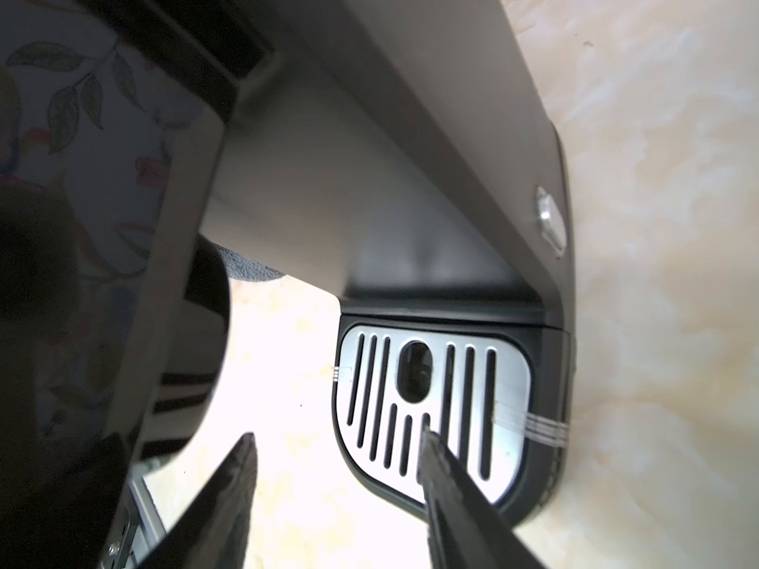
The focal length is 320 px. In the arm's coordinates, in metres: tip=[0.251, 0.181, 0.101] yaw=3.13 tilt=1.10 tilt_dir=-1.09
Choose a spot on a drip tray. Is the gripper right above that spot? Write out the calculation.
Drip tray: at (475, 395)
Going straight down, the gripper lands at: (465, 448)
Gap right in the picture ~ 0.016 m
Gap up in the picture ~ 0.020 m
Picture right, in the arm's axes = (cos(yaw), sin(yaw)) = (cos(3.13), sin(3.13)) = (-1.000, 0.012)
Picture up, in the arm's axes = (-sin(yaw), cos(yaw)) = (-0.012, -1.000)
Move = gap right * picture right + gap up * picture up = 0.016 * (-1.000, 0.012) + 0.020 * (-0.012, -1.000) = (-0.016, -0.020) m
Goal = tip + move = (0.251, 0.181) + (-0.016, -0.020) = (0.235, 0.161) m
Length of the move = sqrt((-0.016)**2 + (-0.020)**2) = 0.026 m
Lined up (within 0.02 m)? 0.026 >= 0.02, so no
